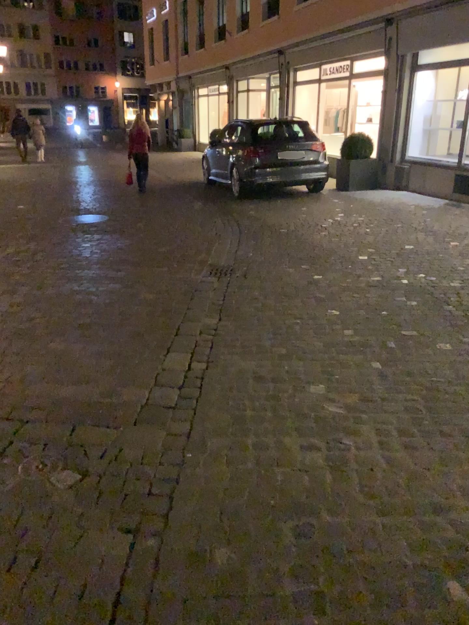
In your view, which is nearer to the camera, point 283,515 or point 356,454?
point 283,515

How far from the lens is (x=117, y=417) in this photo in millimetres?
2490

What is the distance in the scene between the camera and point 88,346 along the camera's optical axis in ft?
10.6

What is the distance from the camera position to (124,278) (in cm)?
467

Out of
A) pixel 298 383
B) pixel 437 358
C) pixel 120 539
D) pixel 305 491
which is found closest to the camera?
pixel 120 539

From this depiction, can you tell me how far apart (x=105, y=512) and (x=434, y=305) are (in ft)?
9.67

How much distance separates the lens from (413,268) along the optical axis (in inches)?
191

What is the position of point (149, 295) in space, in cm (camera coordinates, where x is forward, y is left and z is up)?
(424, 69, 8)

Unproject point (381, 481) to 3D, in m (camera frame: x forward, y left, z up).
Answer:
(1.99, -0.57, -0.67)

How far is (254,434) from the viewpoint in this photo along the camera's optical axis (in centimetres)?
234

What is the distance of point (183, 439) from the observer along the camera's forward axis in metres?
2.33

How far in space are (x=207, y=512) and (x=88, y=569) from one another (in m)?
0.44

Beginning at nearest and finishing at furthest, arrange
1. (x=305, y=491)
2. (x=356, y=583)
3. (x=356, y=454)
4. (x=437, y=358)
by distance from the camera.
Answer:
(x=356, y=583) → (x=305, y=491) → (x=356, y=454) → (x=437, y=358)

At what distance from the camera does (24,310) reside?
12.7 feet

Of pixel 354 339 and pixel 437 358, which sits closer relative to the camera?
pixel 437 358

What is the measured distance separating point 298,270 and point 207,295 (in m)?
1.07

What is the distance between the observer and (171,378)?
9.47ft

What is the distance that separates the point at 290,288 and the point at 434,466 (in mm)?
2528

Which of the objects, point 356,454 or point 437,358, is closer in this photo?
point 356,454

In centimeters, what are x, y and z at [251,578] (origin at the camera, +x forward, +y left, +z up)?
(160, -6, -84)

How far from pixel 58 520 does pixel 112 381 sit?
41.5 inches

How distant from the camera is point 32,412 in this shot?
2.50m

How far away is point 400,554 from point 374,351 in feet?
5.36
